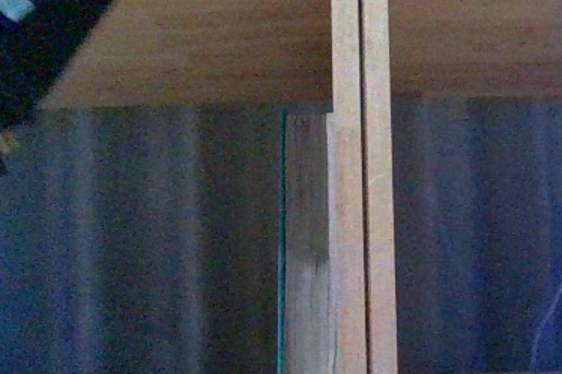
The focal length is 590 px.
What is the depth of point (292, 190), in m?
0.497
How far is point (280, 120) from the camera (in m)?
0.499
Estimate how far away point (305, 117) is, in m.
0.500
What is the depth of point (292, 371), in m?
0.493
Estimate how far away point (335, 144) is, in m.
0.406
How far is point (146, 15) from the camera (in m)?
0.493
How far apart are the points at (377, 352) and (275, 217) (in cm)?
16.9
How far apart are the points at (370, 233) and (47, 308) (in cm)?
75.6
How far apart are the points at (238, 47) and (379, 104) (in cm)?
23.4
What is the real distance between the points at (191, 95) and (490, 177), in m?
0.395
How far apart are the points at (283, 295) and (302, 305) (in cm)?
1.9
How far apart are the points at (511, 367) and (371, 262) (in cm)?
44.7
